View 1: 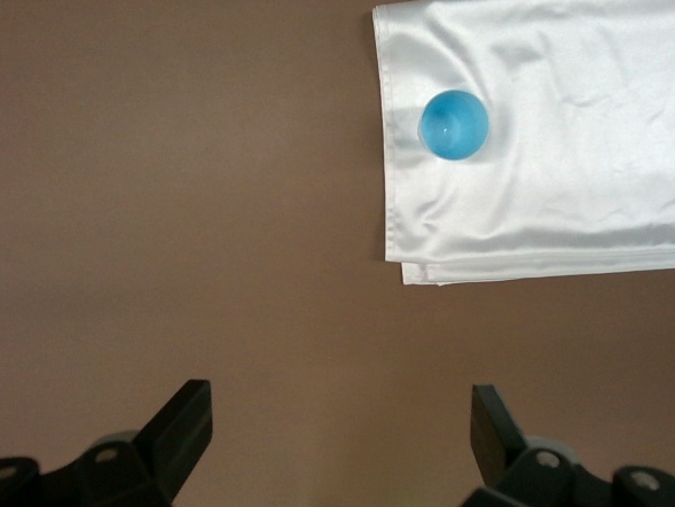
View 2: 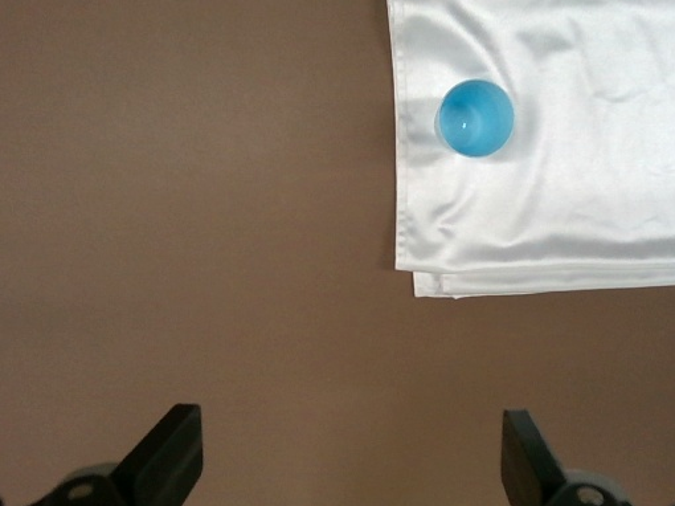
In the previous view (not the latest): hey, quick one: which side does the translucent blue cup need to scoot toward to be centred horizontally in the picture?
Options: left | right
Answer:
left
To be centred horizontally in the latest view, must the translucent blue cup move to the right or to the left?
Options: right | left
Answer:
left
